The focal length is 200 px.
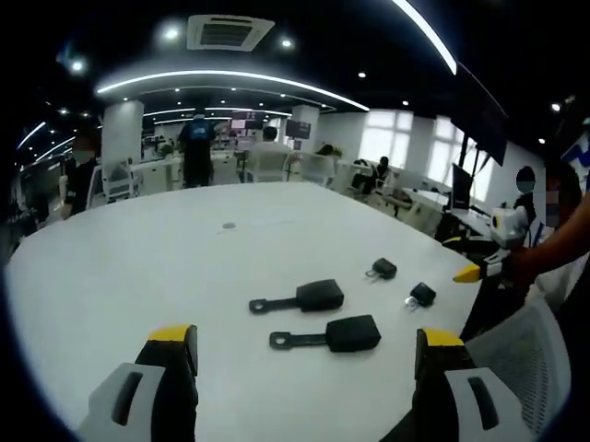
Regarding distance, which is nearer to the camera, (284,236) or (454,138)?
(284,236)

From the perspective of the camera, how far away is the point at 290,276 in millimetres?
396

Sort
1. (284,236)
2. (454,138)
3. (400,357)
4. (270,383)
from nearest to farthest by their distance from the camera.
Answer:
(270,383)
(400,357)
(284,236)
(454,138)

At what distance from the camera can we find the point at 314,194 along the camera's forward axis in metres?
1.04

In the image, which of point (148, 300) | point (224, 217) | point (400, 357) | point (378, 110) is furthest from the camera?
point (378, 110)

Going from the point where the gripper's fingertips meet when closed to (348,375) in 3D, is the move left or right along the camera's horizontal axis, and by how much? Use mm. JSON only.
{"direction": "right", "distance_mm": 56}

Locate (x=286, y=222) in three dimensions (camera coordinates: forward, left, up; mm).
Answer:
(649, 58, 48)

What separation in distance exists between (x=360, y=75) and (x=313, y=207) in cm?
470.2

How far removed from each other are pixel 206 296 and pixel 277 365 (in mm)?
177

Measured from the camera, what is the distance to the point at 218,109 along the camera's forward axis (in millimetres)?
4764

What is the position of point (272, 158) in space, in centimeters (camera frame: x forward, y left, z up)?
(246.2, 42.2, 105.0)

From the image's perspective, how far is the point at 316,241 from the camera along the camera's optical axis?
0.55 m

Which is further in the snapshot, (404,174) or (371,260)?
(404,174)

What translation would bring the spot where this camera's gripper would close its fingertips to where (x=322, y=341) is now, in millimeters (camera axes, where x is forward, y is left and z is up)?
(140, -23, -94)

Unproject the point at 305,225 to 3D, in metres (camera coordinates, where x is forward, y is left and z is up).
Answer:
(0.644, -0.006, 0.038)

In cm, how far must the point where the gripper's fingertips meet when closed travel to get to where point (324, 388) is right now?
15.3

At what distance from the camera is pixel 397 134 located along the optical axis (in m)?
4.32

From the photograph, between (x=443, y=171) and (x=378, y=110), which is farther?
(x=378, y=110)

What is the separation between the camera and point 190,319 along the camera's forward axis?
0.25 m

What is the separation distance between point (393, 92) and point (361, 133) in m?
1.81

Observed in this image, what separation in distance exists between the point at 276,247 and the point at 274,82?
17.940 ft

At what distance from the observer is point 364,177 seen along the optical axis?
13.184 ft

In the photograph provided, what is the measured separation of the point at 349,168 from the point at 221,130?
3255 mm

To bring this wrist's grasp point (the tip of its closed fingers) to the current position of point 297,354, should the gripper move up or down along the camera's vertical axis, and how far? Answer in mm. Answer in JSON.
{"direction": "down", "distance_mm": 104}

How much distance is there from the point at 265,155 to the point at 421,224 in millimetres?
2194

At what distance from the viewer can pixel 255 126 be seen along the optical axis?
3335mm

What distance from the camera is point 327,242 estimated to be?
54.9 cm
